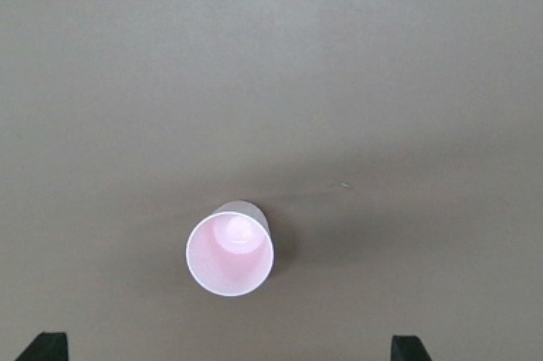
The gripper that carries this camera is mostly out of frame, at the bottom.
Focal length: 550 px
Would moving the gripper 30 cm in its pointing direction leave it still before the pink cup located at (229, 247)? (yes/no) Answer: Yes.
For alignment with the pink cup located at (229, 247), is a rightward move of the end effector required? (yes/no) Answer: No.
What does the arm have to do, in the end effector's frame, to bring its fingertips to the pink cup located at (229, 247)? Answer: Left 2.8 cm, down 7.8 cm, forward 38.2 cm.
